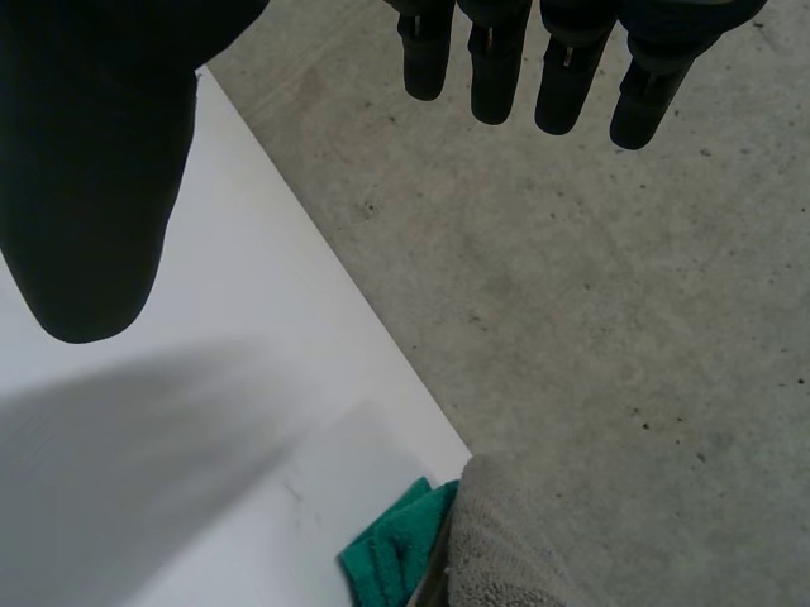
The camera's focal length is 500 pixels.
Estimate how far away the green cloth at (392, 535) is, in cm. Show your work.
Physical size ≈ 3.6 cm
Edge pixels: (372, 523), (428, 557)
Size in the image = √((428 − 372)² + (557 − 523)²) = 66 px
Distance from the camera = focal length × physical size ÷ size in the image = 500 × 3.6 ÷ 66 = 27.3 cm
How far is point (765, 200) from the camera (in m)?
0.574
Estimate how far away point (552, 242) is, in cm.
62.7
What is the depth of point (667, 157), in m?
0.590
